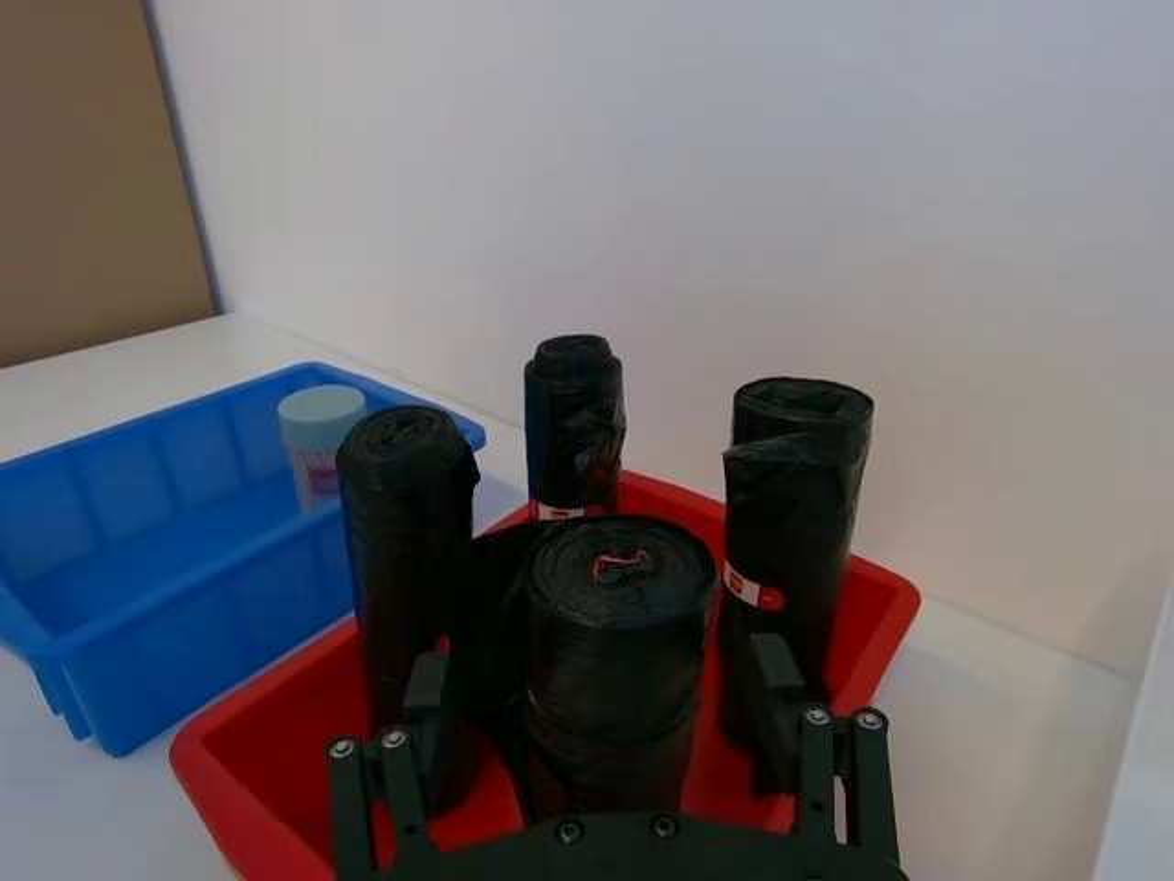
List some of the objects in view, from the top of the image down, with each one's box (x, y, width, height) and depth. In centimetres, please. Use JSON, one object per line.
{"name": "black garbage bag roll", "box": [525, 334, 101, 185], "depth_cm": 28.3}
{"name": "blue plastic basket", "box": [0, 363, 420, 393], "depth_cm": 41.8}
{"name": "black garbage bag roll", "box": [719, 378, 154, 321], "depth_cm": 23.1}
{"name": "white plastic bottle", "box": [279, 385, 88, 125], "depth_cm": 40.3}
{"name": "black garbage bag roll", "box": [336, 406, 143, 324], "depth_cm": 20.9}
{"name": "red plastic tray", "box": [171, 472, 750, 409], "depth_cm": 24.8}
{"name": "black garbage bag roll", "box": [448, 516, 267, 303], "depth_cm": 15.3}

